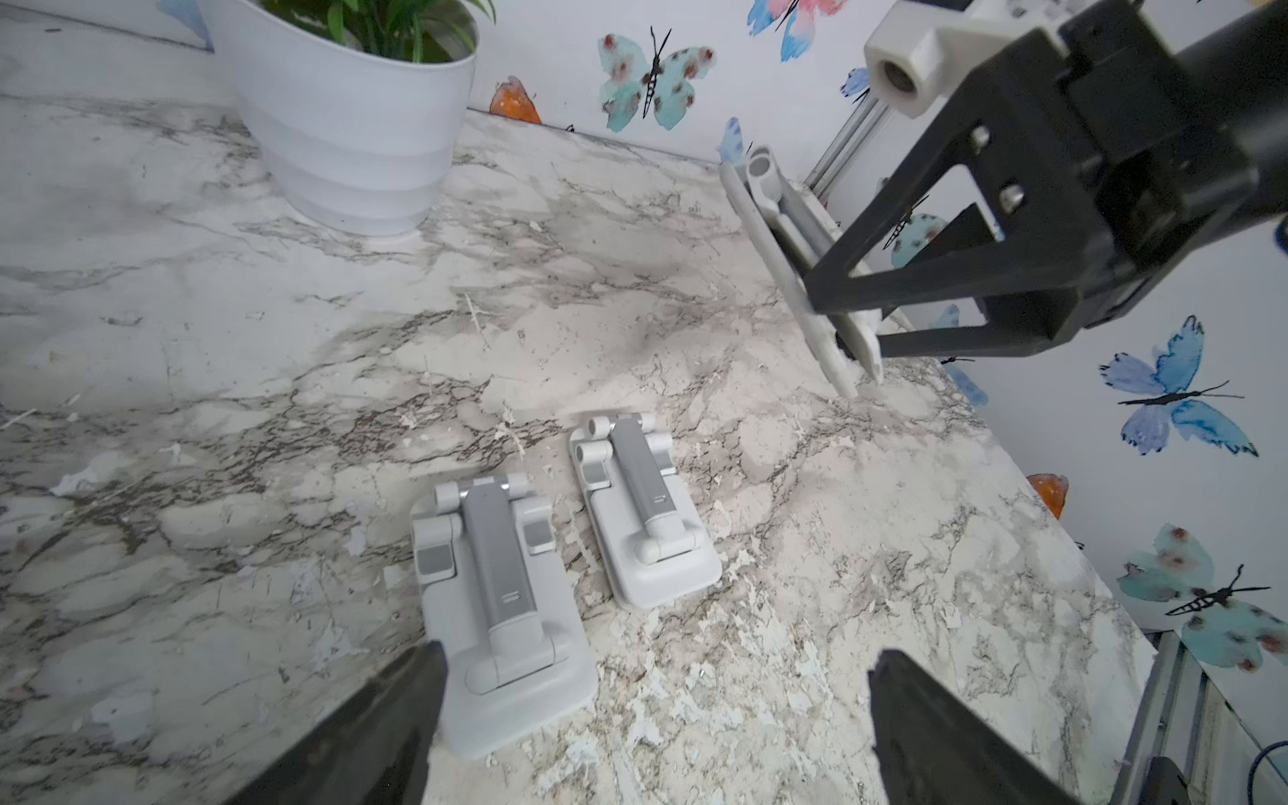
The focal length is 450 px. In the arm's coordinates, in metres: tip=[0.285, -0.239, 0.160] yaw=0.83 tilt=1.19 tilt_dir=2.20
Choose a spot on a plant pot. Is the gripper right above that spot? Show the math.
Plant pot: pixel (351, 119)
Going straight down, the gripper lands at: (517, 726)
Offset right in the image ~ -0.140 m
Offset up in the image ~ 0.231 m
Image right, in the arm's axes = (cos(yaw), sin(yaw)) = (cos(0.83), sin(0.83)) = (0.675, 0.738)
Image up, in the arm's axes = (-sin(yaw), cos(yaw)) = (-0.738, 0.675)
Move = offset right * image right + offset up * image up = -0.140 * (0.675, 0.738) + 0.231 * (-0.738, 0.675) = (-0.265, 0.053) m
Target = tip + move = (0.285, -0.239) + (-0.265, 0.053) = (0.020, -0.186) m
Distance to move = sqrt((-0.265)**2 + 0.053**2) = 0.270 m
Lined up (within 0.02 m)? 0.270 >= 0.02, so no
